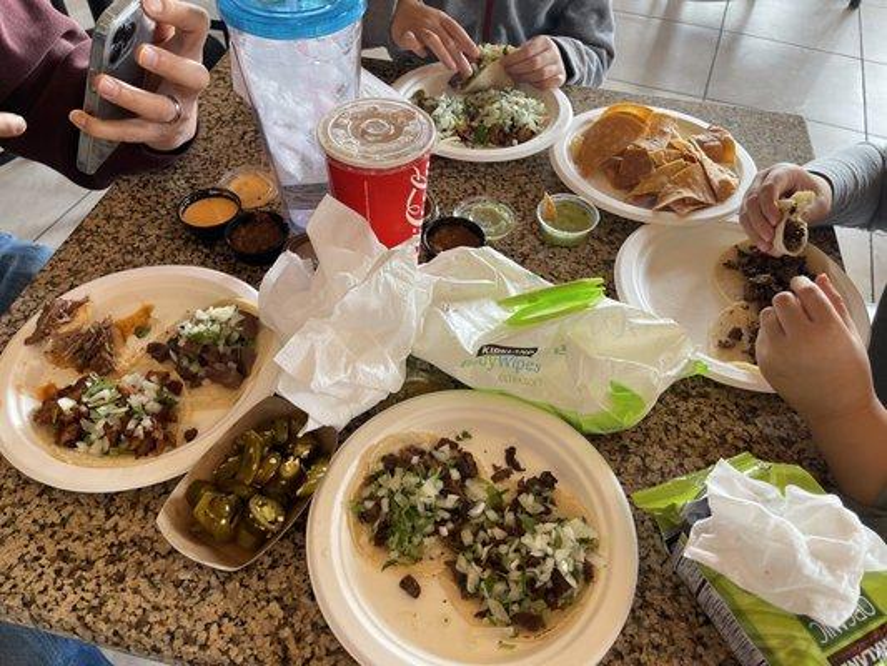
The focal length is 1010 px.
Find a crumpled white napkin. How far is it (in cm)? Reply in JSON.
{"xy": [343, 317], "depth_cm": 74.2}
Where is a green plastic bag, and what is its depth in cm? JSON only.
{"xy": [550, 342], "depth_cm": 76.0}
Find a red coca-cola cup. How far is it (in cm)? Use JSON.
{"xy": [380, 164], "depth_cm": 73.9}
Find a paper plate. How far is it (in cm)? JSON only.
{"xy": [694, 288], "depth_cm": 93.5}
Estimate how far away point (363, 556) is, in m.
0.70
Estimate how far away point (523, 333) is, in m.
0.76
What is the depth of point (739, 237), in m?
0.97
